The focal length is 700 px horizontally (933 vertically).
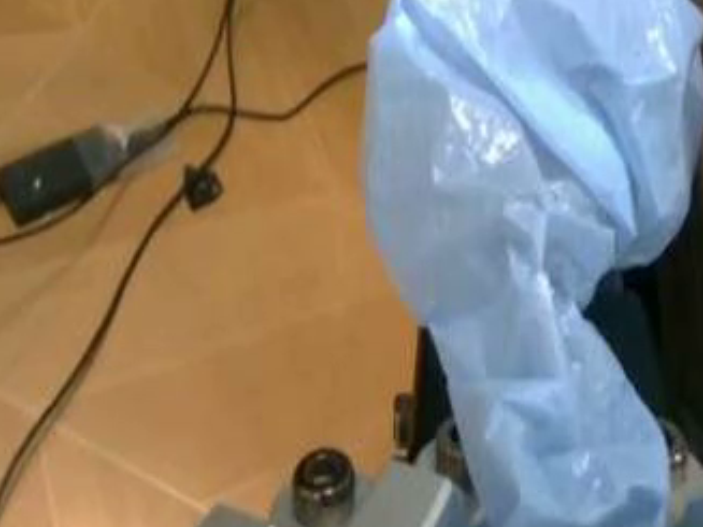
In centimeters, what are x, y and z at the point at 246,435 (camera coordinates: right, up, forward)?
(-12.0, -15.4, 85.7)

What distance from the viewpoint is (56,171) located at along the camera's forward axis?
906 mm

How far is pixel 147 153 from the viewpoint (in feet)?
3.218

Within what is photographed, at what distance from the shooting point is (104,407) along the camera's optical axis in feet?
2.737

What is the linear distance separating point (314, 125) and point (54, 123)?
0.342 metres

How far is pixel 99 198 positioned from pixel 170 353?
184mm

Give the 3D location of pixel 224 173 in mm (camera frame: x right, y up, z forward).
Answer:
(-168, 93, 999)

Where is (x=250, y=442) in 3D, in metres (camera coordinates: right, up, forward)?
(-0.115, -0.159, 0.855)

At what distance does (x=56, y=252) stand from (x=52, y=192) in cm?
5.4

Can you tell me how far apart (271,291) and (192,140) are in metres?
0.203

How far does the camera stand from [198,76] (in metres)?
1.054

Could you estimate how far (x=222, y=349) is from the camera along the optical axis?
2.933ft

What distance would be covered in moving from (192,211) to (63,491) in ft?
0.997

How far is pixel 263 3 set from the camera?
1145 millimetres

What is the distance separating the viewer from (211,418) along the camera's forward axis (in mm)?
856

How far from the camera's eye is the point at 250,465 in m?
0.844

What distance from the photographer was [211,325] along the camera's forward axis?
0.904 metres

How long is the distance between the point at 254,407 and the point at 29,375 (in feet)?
0.800
